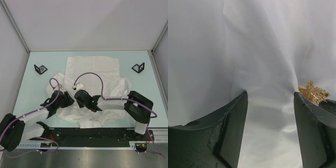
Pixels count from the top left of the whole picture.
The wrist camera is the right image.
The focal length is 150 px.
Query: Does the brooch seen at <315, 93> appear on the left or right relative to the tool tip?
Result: My answer: right.
